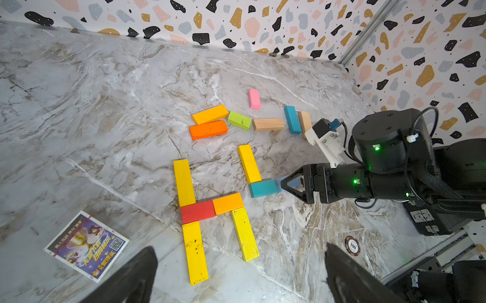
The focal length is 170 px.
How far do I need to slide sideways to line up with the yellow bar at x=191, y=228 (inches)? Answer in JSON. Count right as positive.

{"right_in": -3}

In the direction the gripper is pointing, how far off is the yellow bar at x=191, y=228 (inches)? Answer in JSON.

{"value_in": 6}

